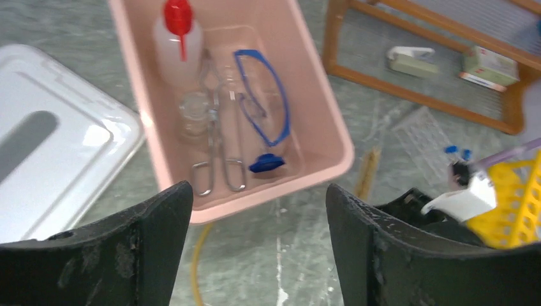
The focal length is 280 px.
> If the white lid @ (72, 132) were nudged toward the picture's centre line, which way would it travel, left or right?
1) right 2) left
1
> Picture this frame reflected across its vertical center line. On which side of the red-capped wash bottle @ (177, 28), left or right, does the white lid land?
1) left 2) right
2
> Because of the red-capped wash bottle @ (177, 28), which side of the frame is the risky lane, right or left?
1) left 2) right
1
